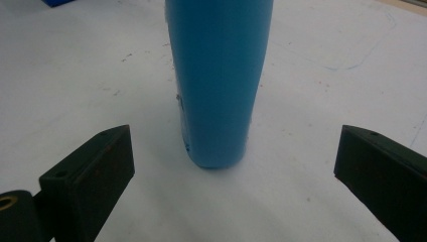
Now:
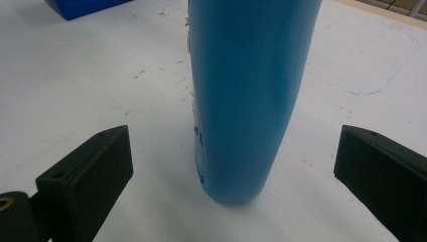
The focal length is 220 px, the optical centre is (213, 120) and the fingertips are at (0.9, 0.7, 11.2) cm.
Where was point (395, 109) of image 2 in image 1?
[369, 82]
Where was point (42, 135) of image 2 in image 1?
[34, 117]
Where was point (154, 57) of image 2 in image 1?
[141, 41]
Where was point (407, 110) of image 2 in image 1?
[380, 83]
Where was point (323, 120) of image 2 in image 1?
[303, 94]
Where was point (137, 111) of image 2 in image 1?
[126, 91]
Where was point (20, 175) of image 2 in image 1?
[15, 154]
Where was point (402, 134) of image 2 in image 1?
[375, 104]
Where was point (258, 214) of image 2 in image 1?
[241, 178]
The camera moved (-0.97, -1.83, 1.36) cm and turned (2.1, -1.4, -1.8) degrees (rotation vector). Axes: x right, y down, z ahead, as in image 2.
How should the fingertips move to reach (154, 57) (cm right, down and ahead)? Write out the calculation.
Match in image 1: (141, 41)
Lens distortion: small
Without the rotation = (141, 41) rotated by (-2.1, 1.4, 1.8) degrees = (150, 48)
Parallax in y = 48 − 57 = -9 px, too small to triangulate
Estimated depth ≈ 33.9 cm
Right of the camera = (x − centre x) × depth ÷ focal length = (154 − 213) × 33.9 ÷ 220 = -9.1 cm
Down from the camera = (y − centre y) × depth ÷ focal length = (57 − 120) × 33.9 ÷ 220 = -9.7 cm
From the fingertips = (right, down, depth) − fingertips = (-9.1, -9.7, 33.9) − (0.9, 0.7, 11.2) = (-10.0, -10.4, 22.7) cm
Would closing now pinch that exact spot? no
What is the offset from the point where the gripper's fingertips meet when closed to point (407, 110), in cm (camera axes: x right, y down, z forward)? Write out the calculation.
Match in image 1: (380, 83)
Lens distortion: small
Without the rotation = (380, 83) rotated by (-2.1, 1.4, 1.8) degrees = (389, 96)
Parallax in x = 389 − 407 = -18 px
Pixels from centre = 389 − 213 = 176 px
Depth = (focal length × move right − pixels from centre × move ahead) ÷ parallax = (220 × (-0.97) − 176 × 1.36) ÷ (-18) = (-213.4 − 239.36) ÷ (-18) = -452.76 ÷ (-18) = 25.2 cm
Right of the camera ≈ 22.5 cm
Down from the camera ≈ -1.2 cm
From the fingertips = (right, down, depth) − fingertips = (22.5, -1.2, 25.2) − (0.9, 0.7, 11.2) = (21.6, -1.9, 14.0) cm
Would closing now pinch that exact spot? no
